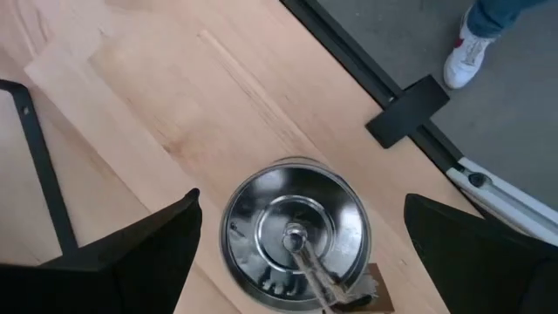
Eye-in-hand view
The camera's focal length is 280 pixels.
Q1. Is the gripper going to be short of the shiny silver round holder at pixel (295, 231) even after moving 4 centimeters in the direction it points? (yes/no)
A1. No.

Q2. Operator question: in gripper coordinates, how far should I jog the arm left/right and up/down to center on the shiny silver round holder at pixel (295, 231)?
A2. 0.3 centimeters to the left and 2.6 centimeters down.

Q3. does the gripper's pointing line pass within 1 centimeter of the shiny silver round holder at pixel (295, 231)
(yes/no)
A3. No.

